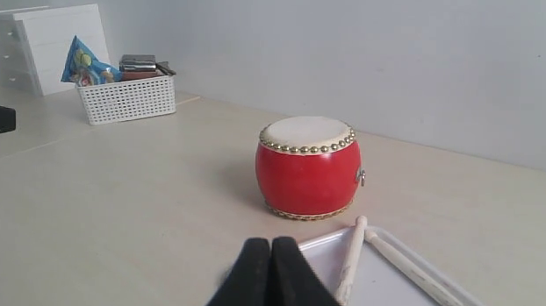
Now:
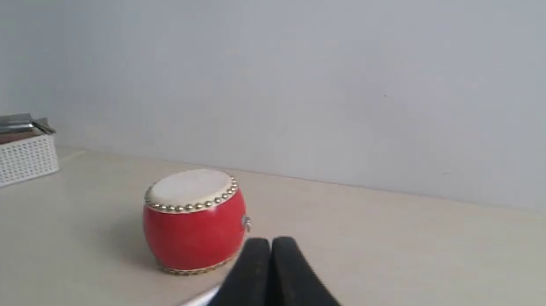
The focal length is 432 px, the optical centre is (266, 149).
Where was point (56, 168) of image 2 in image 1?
[173, 110]
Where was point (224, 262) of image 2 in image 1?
[334, 213]
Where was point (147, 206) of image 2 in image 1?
[262, 145]
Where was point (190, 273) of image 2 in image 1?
[299, 218]
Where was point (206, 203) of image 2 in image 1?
[322, 148]
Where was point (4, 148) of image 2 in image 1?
[131, 84]
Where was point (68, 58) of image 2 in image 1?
[192, 3]
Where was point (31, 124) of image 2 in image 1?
[154, 66]
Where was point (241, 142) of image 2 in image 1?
[357, 98]
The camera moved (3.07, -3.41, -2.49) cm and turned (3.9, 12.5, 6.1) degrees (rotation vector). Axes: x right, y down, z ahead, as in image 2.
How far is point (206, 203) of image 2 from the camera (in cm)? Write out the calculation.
Match in image 1: (322, 148)
Lens distortion: small
With the camera's turn undone = (322, 148) rotated by (-3.9, -12.5, -6.1) degrees = (229, 177)
Disparity in y = 177 - 203 = -26 px
Pixels from centre = 177 - 149 = 28 px
Depth = (focal length * move down - pixels from centre * move ahead) / disparity = (432 * (-3.41) - 28 * (-2.49)) / (-26) = (-1473.12 - (-69.72)) / (-26) = -1403.4 / (-26) = 54.0 cm
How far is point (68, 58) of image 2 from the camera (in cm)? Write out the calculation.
Match in image 1: (192, 3)
Lens distortion: small
With the camera's turn undone = (192, 3) rotated by (-3.9, -12.5, -6.1) degrees = (78, 41)
Disparity in y = 41 - 58 = -17 px
Pixels from centre = 41 - 149 = -108 px
Depth = (focal length * move down - pixels from centre * move ahead) / disparity = (432 * (-3.41) - (-108) * (-2.49)) / (-17) = (-1473.12 - 268.92) / (-17) = -1742.04 / (-17) = 102.5 cm
